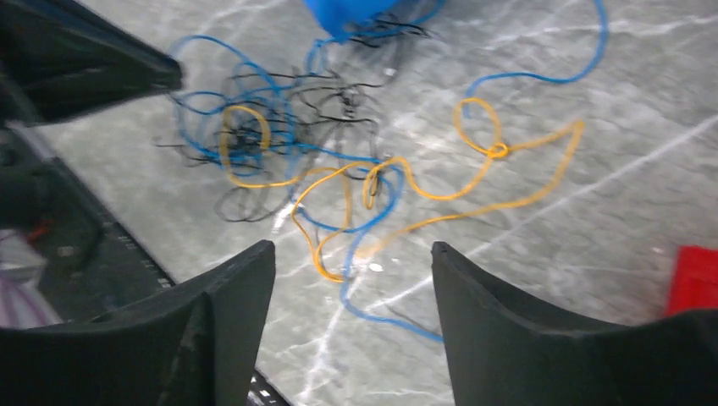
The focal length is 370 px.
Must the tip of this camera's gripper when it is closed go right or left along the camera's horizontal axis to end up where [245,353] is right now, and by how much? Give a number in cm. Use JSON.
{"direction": "left", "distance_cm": 3.1}

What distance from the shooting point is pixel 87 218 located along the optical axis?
367 mm

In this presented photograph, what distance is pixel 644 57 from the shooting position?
0.213 meters

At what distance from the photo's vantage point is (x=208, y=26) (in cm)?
32.6

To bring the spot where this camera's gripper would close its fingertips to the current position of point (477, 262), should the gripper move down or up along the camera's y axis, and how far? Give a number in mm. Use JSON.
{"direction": "down", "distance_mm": 22}

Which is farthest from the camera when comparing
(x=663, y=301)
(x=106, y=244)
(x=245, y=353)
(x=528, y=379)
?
(x=106, y=244)

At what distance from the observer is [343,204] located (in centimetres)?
27.8

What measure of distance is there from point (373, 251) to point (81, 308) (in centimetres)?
32.2

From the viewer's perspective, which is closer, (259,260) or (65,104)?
(259,260)

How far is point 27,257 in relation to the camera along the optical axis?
400mm

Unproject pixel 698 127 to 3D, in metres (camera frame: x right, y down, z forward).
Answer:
(0.187, -0.042, 0.204)

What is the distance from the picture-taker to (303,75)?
0.958ft

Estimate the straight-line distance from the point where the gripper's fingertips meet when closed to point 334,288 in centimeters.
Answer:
14.0

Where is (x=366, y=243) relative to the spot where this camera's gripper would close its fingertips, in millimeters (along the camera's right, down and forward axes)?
(6, 12, 122)

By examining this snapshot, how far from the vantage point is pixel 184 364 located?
7.5 centimetres

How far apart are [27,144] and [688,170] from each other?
59.8 cm

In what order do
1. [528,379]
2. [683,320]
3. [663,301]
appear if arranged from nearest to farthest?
[683,320] → [528,379] → [663,301]

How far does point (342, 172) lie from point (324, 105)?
0.181ft

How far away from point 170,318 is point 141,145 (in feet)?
1.120

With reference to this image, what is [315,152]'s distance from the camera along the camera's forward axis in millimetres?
287

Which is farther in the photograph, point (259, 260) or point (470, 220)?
point (470, 220)

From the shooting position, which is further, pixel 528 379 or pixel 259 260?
pixel 259 260

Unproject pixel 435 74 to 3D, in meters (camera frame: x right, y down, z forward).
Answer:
(0.049, -0.088, 0.256)

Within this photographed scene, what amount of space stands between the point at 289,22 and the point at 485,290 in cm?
28.1

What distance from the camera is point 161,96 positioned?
34.4 centimetres

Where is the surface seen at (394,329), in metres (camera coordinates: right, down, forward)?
(0.020, 0.092, 0.263)

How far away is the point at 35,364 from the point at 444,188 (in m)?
0.230
